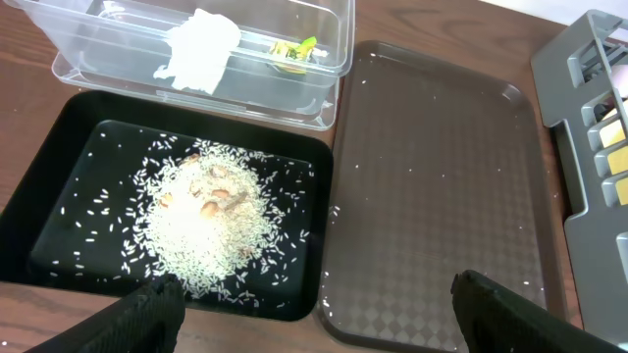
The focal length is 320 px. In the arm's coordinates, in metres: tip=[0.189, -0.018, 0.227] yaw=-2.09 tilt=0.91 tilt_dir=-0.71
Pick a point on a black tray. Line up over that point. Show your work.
Black tray: at (108, 127)
Going straight down, the gripper lands at: (257, 313)
Offset right in the picture ≈ -0.175 m
Offset up in the picture ≈ 0.183 m
Picture right, in the arm's axes = (cos(yaw), sin(yaw)) = (cos(-2.09), sin(-2.09)) = (-0.496, -0.868)
Picture up, in the arm's axes = (-sin(yaw), cos(yaw)) = (0.868, -0.496)
Move = offset right * picture right + offset up * picture up = -0.175 * (-0.496, -0.868) + 0.183 * (0.868, -0.496) = (0.246, 0.061) m
Goal = tip + move = (0.189, -0.018) + (0.246, 0.061) = (0.435, 0.043) m
Length of the move = sqrt(0.246^2 + 0.061^2) = 0.253 m
Lined up before moving (within 0.02 m)? 0.253 >= 0.02, so no
